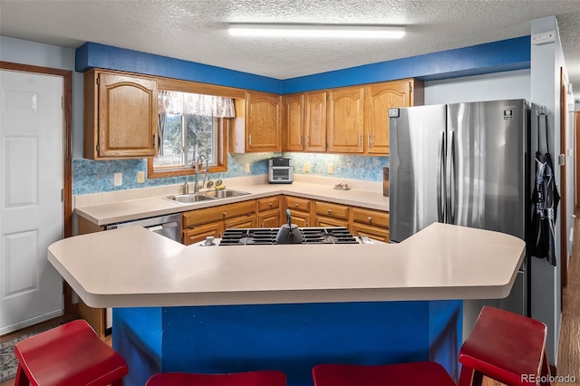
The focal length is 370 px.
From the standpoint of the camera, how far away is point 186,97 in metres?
3.99

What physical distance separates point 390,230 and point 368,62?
1746 millimetres

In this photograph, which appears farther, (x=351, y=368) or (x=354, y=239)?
(x=354, y=239)

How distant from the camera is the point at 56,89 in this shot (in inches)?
126

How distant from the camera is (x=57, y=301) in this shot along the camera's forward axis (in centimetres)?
331

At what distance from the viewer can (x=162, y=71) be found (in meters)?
3.55

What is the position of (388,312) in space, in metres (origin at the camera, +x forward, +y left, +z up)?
(1.40, -0.37, -0.44)

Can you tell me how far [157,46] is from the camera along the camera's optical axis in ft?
10.5

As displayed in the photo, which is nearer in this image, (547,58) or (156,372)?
(156,372)

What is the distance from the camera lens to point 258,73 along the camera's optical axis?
4379 mm

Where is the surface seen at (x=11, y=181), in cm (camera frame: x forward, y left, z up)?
(300, 223, 9)

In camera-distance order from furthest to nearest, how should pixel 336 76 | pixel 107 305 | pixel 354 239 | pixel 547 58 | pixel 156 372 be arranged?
1. pixel 336 76
2. pixel 547 58
3. pixel 354 239
4. pixel 156 372
5. pixel 107 305

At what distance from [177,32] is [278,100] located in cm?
208

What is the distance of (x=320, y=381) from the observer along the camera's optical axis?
117cm

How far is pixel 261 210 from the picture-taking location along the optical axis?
4.15 meters

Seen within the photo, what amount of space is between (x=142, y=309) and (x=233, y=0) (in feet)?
5.83

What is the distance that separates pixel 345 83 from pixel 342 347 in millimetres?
3290

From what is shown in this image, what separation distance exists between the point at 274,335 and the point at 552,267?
211 centimetres

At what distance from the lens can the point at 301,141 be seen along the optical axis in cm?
463

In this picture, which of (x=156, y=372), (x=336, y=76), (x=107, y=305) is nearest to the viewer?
(x=107, y=305)

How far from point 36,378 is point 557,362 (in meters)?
3.03

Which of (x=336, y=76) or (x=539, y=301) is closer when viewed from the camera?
(x=539, y=301)

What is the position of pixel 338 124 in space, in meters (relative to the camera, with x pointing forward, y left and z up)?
(4.22, -0.55, 0.77)
